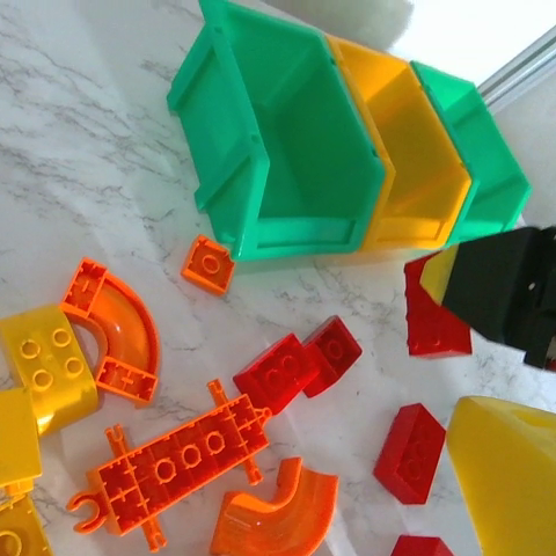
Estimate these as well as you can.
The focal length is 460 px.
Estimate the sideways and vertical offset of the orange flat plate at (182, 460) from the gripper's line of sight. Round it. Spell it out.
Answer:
Two centimetres to the left; twelve centimetres down.
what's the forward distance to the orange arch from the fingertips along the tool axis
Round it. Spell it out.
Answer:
Nine centimetres.
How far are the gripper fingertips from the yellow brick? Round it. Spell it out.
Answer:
Fifteen centimetres.
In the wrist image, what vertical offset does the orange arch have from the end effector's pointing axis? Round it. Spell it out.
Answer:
Seventeen centimetres down.
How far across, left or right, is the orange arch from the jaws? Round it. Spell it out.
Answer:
Three centimetres to the right.
